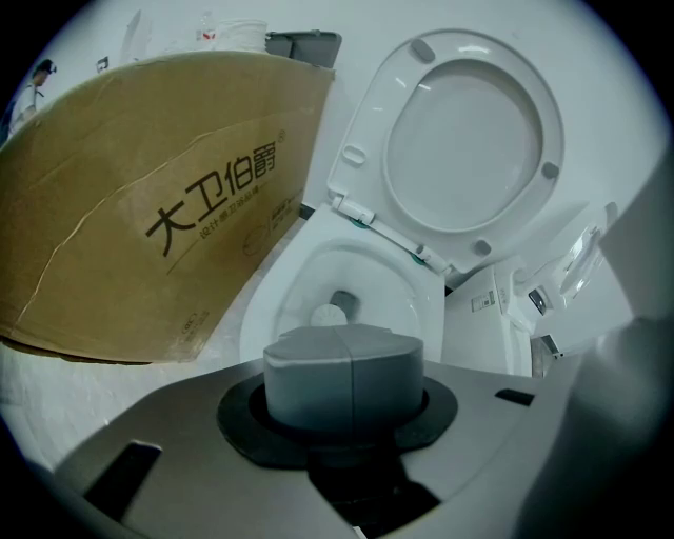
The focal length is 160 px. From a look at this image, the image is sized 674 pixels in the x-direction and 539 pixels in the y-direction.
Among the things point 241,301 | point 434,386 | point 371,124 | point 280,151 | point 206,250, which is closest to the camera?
point 434,386

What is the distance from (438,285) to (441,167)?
0.862 ft

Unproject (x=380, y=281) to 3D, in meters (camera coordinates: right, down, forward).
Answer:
(0.120, 0.027, 0.413)

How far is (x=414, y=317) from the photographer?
0.339 m

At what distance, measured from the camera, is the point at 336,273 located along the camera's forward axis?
1.335ft

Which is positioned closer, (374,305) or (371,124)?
(371,124)

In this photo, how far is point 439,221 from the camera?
0.874 ft

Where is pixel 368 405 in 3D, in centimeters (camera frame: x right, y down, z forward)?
(1.4, 5.7, 5.5)

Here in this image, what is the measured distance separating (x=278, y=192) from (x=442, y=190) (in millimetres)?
455

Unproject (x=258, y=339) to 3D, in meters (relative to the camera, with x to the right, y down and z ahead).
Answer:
(-0.101, 0.090, 0.189)

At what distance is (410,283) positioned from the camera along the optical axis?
0.361 m

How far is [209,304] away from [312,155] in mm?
627

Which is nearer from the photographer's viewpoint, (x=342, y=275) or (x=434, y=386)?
(x=434, y=386)

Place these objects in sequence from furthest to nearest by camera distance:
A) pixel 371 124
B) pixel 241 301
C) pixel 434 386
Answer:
pixel 241 301
pixel 371 124
pixel 434 386

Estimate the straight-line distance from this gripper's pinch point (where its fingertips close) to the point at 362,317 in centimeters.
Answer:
35.7

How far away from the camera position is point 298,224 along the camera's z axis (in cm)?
79.0

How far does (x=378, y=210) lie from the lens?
0.991 feet

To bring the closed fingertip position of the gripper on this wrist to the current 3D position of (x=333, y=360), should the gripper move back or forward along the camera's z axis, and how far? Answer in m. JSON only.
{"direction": "back", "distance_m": 0.054}

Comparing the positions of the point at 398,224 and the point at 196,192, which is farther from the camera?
the point at 398,224

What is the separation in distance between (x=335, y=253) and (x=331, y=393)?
32.1cm

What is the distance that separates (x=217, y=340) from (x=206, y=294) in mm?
218

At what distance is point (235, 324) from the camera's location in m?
0.503

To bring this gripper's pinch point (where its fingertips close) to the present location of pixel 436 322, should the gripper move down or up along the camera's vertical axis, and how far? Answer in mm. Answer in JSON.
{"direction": "down", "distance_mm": 58}

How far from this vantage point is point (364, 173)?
25.1cm

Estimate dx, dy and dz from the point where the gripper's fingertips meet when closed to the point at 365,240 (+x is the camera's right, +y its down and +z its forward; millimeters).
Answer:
(58, -121, 229)

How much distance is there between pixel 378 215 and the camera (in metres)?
0.314

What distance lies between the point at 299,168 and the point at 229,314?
58.7cm
